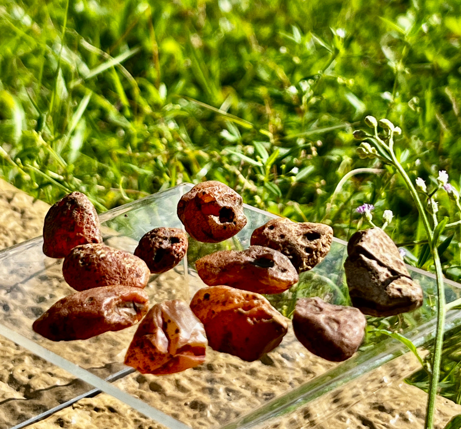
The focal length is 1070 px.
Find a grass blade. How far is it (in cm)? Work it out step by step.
Position in the image: (112, 63)
Opposite edges: (84, 77), (140, 48)
Apparent span = √((140 - 84)² + (77 - 48)²) = 63 px
Real span ≈ 2.9 cm
Distance = focal length × real span / apparent span = 1070 × 2.9 / 63 = 49.3 cm
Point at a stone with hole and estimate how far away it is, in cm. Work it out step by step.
Position in the image: (249, 270)
Opposite edges: (195, 266), (297, 273)
Apparent span = √((297 - 195)² + (273 - 266)²) = 102 px
Real span ≈ 2.9 cm
Distance = focal length × real span / apparent span = 1070 × 2.9 / 102 = 30.4 cm
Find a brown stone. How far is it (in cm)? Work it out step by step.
Position in the image: (92, 313)
Opposite edges: (32, 328), (148, 298)
Apparent span = √((148 - 32)² + (328 - 298)²) = 120 px
Real span ≈ 3.2 cm
Distance = focal length × real span / apparent span = 1070 × 3.2 / 120 = 28.5 cm
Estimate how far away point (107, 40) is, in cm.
52.0
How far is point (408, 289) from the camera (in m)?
0.298
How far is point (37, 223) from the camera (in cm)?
39.1
